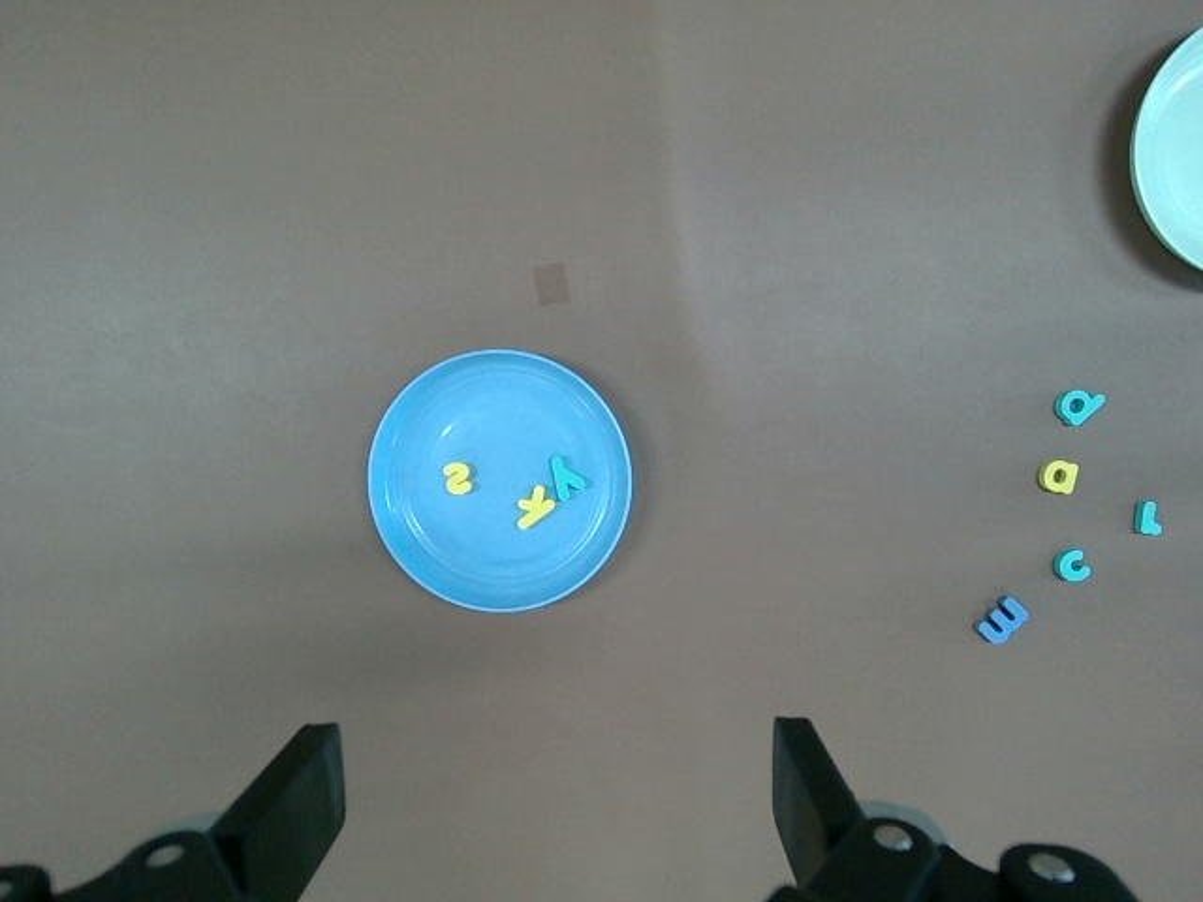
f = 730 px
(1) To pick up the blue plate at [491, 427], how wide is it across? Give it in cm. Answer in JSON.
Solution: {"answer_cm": 19.7}
